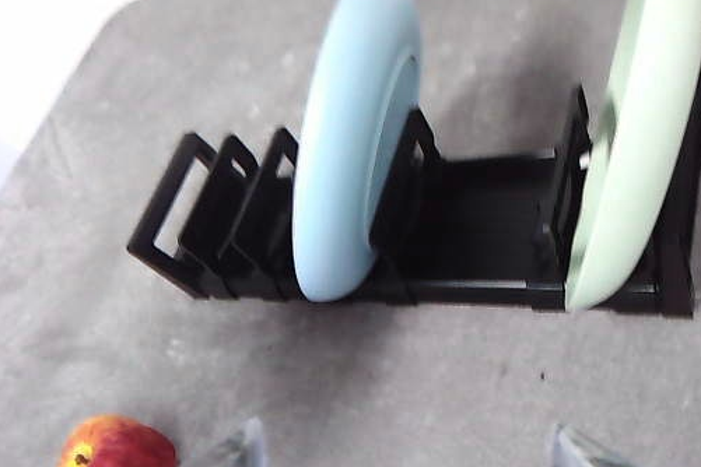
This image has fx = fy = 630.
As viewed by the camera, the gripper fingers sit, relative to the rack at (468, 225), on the left.
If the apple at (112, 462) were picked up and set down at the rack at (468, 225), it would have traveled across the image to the right.
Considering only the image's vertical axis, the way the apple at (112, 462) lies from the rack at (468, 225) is down.
